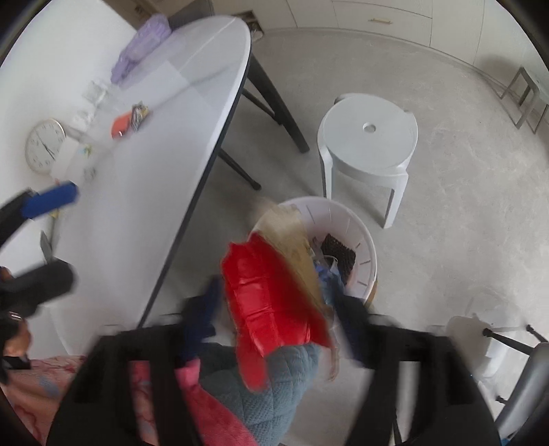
Q: Which is further off, the bin at <363, 240> or point <173, 111>?
A: It would be the bin at <363, 240>.
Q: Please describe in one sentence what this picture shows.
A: The picture is a wide-angle view of a room with a pale floor, in which a blurred red item is held above a round white container near a white table and a white stool.
Q: Of point <207, 269> and point <372, 103>, which one is farther from the camera?
A: Point <207, 269> is further.
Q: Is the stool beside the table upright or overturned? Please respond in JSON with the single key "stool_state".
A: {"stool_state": "upright"}
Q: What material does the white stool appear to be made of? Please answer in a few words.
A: White plastic
Q: Please report the distance between the lens and point <282, 178>.
A: It's roughly 41.0 inches from the lens.
